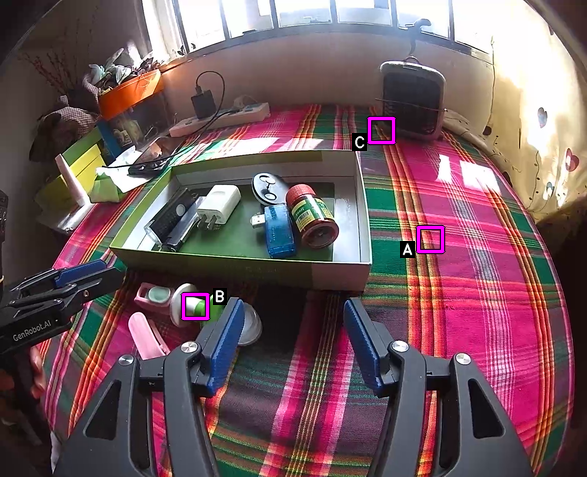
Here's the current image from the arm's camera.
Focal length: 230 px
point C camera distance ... 34.4 centimetres
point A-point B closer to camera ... Point B
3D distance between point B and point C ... 39.3 centimetres
